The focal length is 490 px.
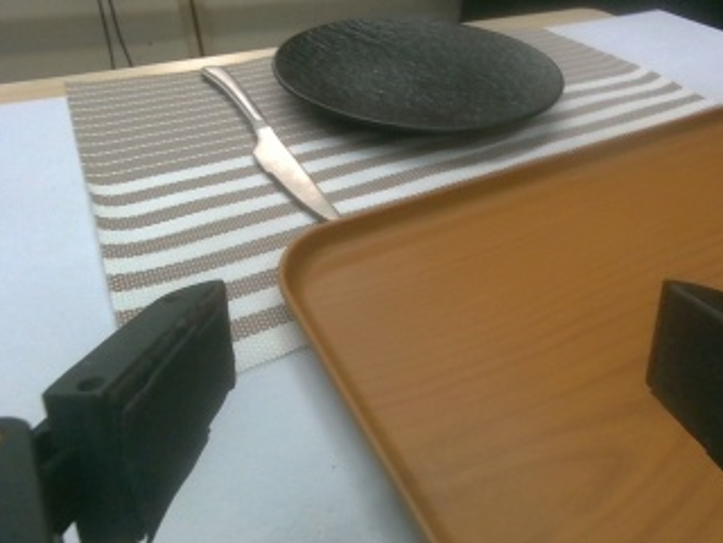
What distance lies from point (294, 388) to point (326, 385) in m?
0.011

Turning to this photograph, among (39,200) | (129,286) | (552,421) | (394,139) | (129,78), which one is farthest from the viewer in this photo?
(129,78)

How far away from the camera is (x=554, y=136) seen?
0.321 m

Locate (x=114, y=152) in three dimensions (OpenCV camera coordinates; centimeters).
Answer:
(-14.4, -6.9, 29.6)

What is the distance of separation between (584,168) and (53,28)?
1215 millimetres

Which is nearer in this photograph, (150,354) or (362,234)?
(150,354)

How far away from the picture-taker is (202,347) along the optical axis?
0.271ft

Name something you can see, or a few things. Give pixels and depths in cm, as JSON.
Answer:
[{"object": "tray", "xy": [545, 340], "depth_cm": 19.3}]

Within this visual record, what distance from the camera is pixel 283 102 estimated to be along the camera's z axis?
1.152 ft

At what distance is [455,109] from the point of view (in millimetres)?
328

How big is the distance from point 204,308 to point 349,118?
22.5 centimetres

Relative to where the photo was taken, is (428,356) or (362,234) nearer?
(428,356)

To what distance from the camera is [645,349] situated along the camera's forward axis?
0.189m

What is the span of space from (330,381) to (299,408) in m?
0.017

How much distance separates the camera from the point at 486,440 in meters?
0.163

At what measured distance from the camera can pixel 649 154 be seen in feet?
0.989

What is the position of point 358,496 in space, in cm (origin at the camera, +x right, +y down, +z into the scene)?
(-0.1, 7.0, 15.2)

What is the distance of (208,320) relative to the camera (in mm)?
85
